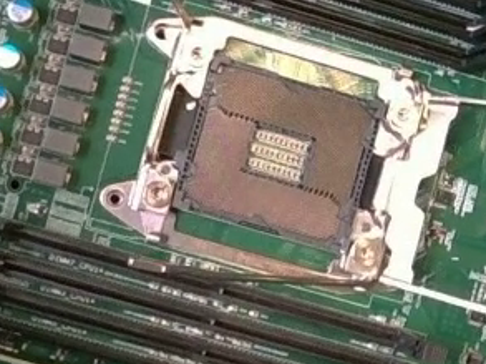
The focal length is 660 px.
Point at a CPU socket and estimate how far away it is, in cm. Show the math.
Position in the image: (277, 148)
Opposite edges: (154, 122), (416, 193)
Size in pixels = √((416 − 154)² + (193 − 122)²) = 271 px
Real size ≈ 8.7 cm
Distance from the camera = focal length × real size ÷ size in pixels = 660 × 8.7 ÷ 271 = 21.2 cm
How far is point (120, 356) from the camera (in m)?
0.207
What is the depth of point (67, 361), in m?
0.207
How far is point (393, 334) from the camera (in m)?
0.209
